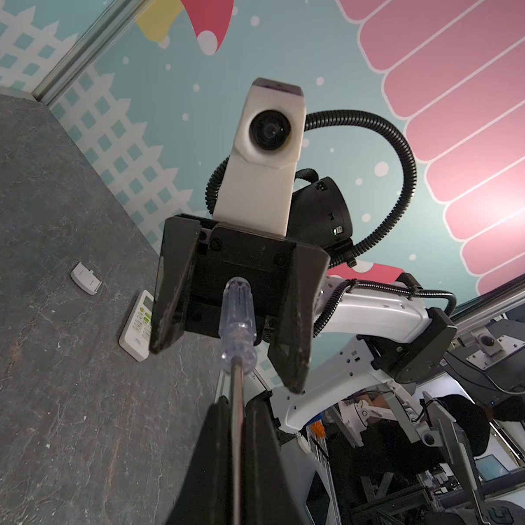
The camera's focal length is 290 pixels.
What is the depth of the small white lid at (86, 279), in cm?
45.3
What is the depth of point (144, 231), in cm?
78.7
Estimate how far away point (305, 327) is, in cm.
12.2
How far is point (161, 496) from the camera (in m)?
0.408
